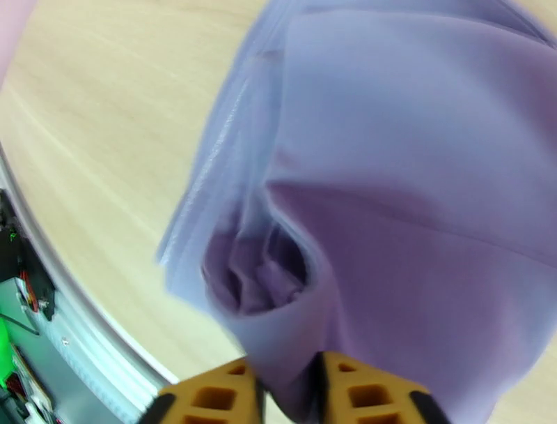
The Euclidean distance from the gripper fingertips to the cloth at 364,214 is 2.7 inches.
